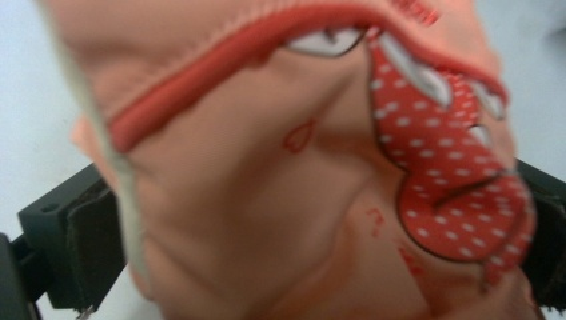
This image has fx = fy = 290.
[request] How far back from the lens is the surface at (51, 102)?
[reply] Around 12.2 cm
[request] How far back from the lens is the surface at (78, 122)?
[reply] Around 12.1 cm
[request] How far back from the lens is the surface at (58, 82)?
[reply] Around 12.4 cm
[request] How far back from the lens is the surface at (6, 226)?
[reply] Around 11.2 cm
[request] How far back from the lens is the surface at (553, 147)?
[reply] Around 12.4 cm
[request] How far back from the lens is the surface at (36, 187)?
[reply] Around 11.5 cm
